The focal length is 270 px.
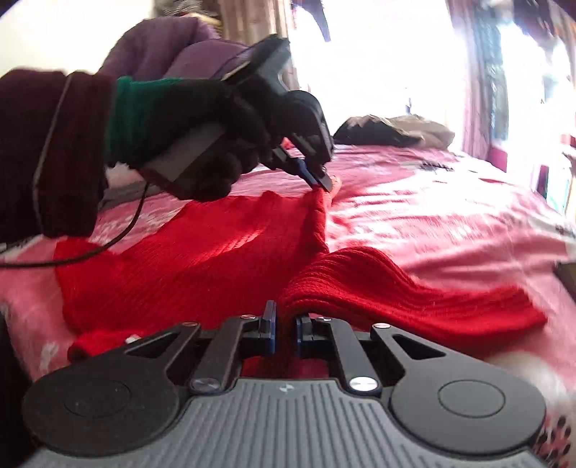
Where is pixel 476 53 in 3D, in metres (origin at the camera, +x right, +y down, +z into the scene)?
(1.564, -1.547, 1.331)

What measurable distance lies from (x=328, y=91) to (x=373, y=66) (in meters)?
0.723

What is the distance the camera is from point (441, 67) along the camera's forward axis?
2414 mm

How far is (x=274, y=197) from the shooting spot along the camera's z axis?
1.366 feet

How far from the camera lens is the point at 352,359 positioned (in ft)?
0.224

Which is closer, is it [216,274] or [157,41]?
[216,274]

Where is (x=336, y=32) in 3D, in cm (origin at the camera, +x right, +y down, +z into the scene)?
(68.4, -276.0, 265.8)

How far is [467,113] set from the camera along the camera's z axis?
1615mm

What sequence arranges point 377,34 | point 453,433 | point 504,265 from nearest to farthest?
point 453,433 → point 504,265 → point 377,34

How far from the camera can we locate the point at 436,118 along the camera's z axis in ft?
9.238

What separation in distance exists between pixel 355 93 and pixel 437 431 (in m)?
3.729

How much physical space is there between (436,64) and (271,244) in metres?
3.657

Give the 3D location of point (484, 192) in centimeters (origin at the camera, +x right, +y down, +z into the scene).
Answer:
(41.4, -10.4, 43.5)

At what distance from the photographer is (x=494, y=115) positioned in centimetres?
143.4

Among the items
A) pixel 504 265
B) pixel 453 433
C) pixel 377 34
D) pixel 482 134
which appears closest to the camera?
pixel 453 433

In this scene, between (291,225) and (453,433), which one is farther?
(291,225)

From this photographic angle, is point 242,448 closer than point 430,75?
Yes

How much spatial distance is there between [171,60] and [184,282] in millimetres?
854

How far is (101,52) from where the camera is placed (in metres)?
1.108

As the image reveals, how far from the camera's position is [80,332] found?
0.650 feet

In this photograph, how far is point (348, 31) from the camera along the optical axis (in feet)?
8.621

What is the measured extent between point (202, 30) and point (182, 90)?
0.825m

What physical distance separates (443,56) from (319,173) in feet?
11.849
